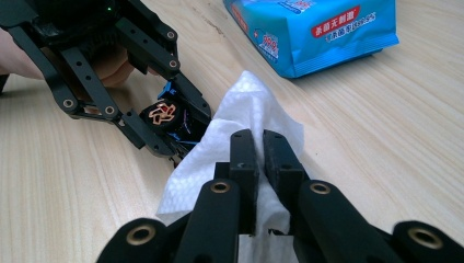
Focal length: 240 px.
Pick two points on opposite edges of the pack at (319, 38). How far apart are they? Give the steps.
Actual size ≈ 14.4 cm
Edges: (250, 38), (397, 38)
Size in pixels = 397 - 250 = 147 px
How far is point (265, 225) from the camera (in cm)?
7.2
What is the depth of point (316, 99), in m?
0.224
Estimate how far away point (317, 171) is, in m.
0.181
